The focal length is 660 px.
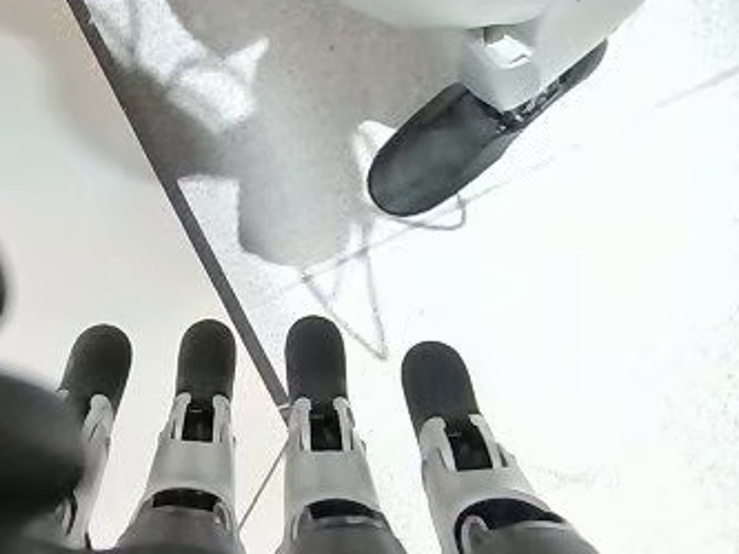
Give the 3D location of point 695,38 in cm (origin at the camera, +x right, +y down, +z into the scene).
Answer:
(20.1, -14.9, 50.4)

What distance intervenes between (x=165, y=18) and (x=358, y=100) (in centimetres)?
16.3

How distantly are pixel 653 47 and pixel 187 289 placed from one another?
34.7 cm

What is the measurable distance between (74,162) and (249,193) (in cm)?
15.7

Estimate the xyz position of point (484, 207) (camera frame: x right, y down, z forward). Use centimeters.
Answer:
(7.9, -4.9, 52.1)

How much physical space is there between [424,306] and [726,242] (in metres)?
0.195

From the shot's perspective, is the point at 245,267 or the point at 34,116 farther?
the point at 245,267

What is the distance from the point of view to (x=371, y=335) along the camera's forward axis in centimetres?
53.1

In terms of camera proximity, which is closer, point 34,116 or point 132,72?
point 34,116

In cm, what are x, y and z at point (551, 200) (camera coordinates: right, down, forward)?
(12.3, -5.1, 51.8)

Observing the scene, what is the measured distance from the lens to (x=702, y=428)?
52.3 centimetres

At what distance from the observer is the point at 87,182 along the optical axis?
39.5 cm

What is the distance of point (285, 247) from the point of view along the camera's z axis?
0.526 metres

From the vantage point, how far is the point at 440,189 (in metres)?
0.517

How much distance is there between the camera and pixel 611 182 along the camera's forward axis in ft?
1.686

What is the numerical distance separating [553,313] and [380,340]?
123 millimetres

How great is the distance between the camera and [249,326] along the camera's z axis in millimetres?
528

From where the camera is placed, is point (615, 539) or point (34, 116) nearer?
point (34, 116)

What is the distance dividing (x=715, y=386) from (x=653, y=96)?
203 mm

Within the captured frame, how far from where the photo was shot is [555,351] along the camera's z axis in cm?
52.6

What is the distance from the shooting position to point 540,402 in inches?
20.84
